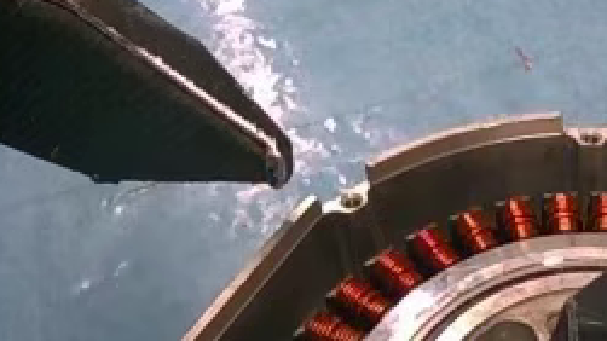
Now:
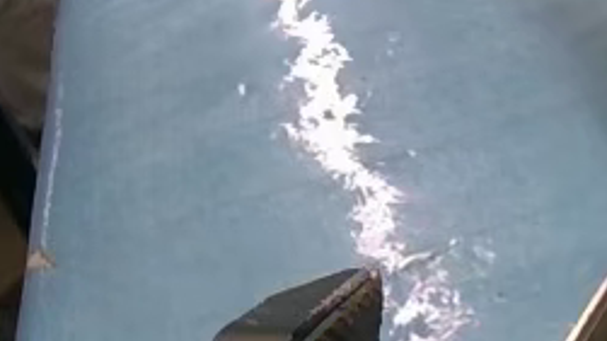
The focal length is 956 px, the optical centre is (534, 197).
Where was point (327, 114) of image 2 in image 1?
out of view
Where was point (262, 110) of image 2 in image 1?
out of view
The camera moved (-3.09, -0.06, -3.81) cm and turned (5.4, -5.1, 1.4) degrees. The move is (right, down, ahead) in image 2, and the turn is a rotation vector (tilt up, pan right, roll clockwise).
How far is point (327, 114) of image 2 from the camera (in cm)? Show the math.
Same point in image 1: out of view, so can't triangulate
Depth by eye ≈ 27.8 cm
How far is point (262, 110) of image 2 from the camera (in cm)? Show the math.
Same point in image 1: out of view, so can't triangulate
Depth by eye ≈ 28.3 cm
